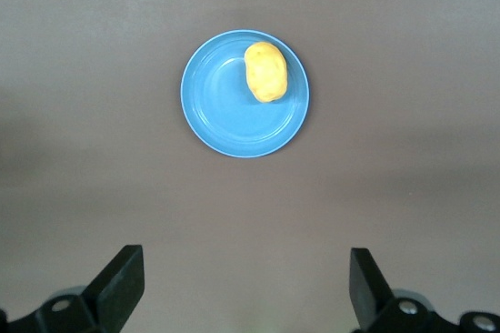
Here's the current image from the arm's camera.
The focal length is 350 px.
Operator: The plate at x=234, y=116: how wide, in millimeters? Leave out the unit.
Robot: 202
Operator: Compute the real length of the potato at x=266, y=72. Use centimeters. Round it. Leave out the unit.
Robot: 9
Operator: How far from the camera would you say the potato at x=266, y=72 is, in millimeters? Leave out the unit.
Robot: 508
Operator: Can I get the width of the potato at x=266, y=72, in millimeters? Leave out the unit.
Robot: 61
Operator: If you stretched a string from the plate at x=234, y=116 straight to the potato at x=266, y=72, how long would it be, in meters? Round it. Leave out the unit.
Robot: 0.10
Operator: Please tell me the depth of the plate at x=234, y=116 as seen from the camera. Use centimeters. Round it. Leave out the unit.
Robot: 57
